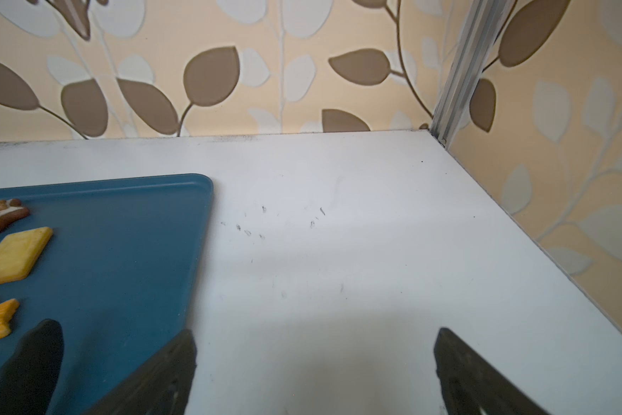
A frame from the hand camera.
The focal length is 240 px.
Q1. Please say if the dark blue tray at x=109, y=280 is on the left or right of the tool. Tell me briefly.
A1. It's left for the dark blue tray at x=109, y=280.

Q2. gripper pushed 0.3 metres where it points... still short of the dark blue tray at x=109, y=280? Answer yes or no.
A2. no

